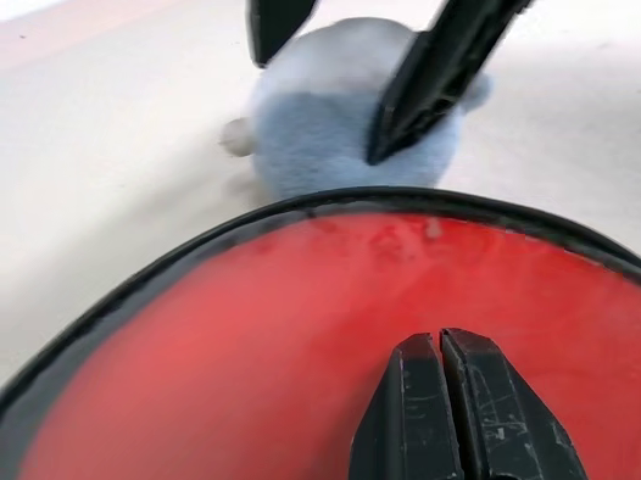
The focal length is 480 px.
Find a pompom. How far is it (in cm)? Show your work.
Location: (322, 135)
Edges: (266, 67), (441, 176)
Size in the image = √((441 − 266)² + (176 − 67)²) = 206 px
Real size ≈ 7.4 cm
Depth = focal length × real size / size in the image = 480 × 7.4 / 206 = 17.2 cm
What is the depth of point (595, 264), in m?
0.134
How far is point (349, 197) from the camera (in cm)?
15.5
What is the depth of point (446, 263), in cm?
14.0
